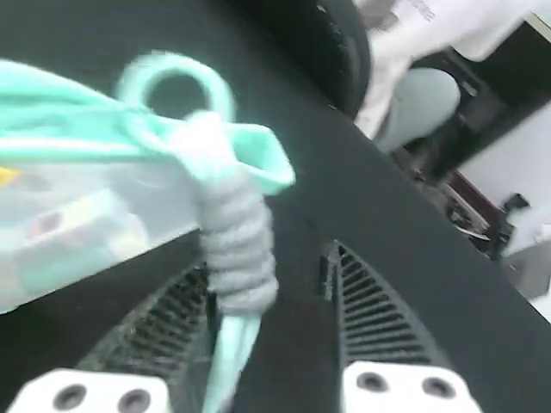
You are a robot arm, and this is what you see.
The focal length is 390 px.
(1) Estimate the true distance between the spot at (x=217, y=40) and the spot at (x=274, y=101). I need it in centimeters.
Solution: Approx. 10.3 centimeters
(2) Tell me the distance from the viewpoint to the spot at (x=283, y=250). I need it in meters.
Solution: Approx. 0.355 meters
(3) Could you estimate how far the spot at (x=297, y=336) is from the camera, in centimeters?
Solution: Approx. 31.8 centimeters
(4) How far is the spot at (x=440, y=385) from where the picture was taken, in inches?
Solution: Approx. 3.2 inches
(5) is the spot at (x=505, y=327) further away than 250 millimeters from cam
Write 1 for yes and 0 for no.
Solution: 1
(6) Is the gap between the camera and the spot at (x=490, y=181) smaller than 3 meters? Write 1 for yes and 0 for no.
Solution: 1
